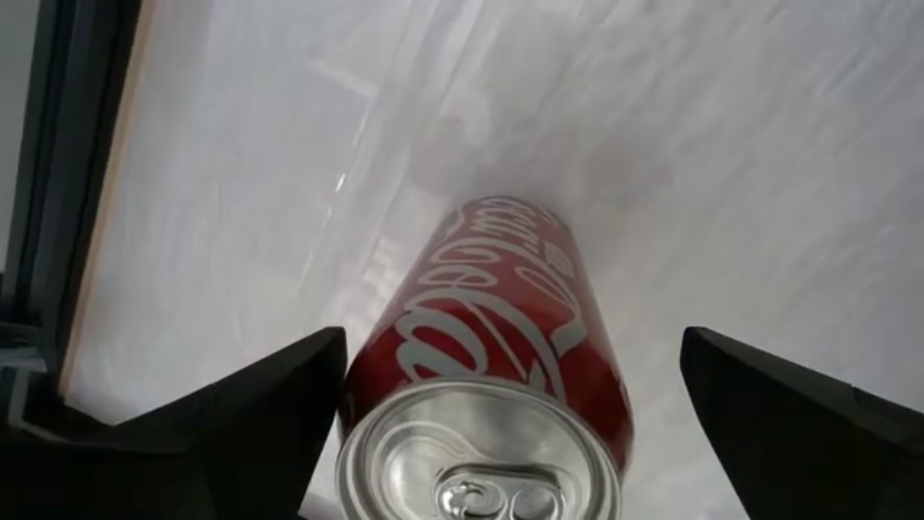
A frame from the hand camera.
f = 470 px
Camera-to-upright red can at <498, 367> range? In m, please. Just the number.
0.085
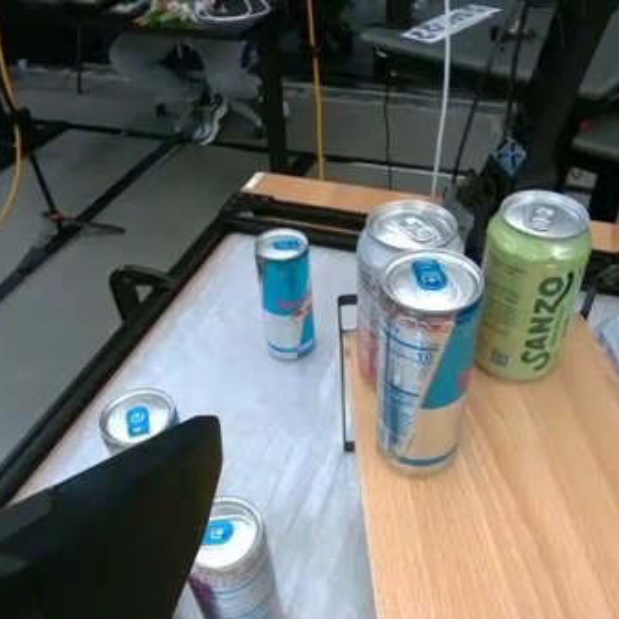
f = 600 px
Camera-to-cans range? In m, please. Just the number.
0.305
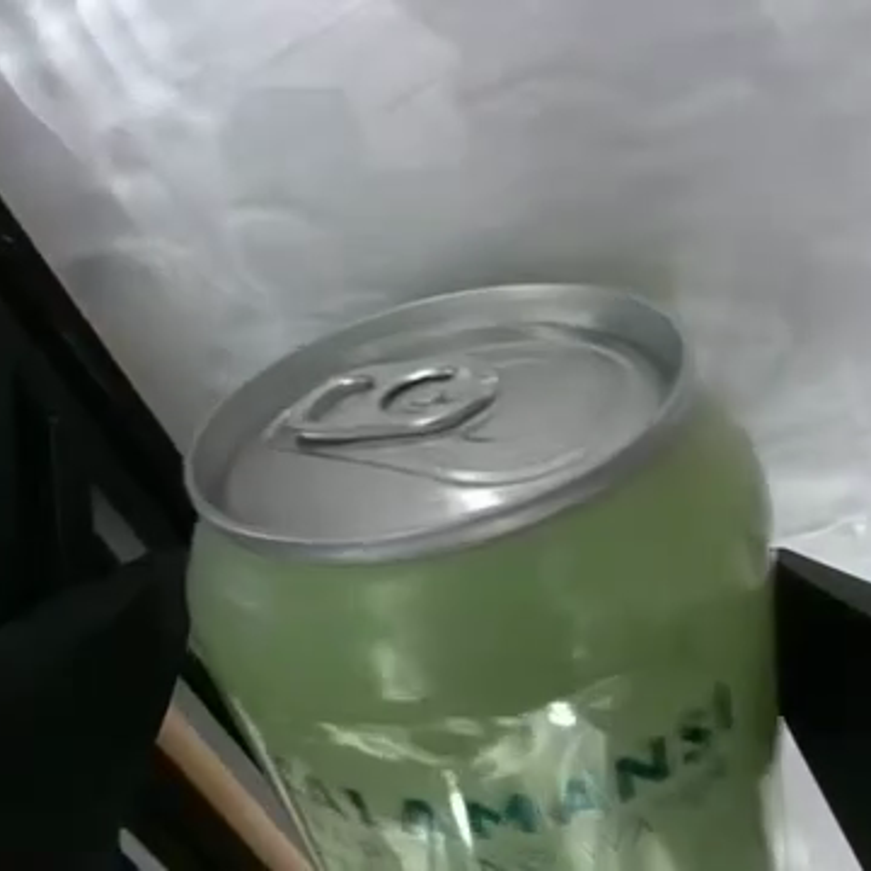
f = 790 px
Camera-to-pale green aluminium can range? In m, please. Just the number.
0.075
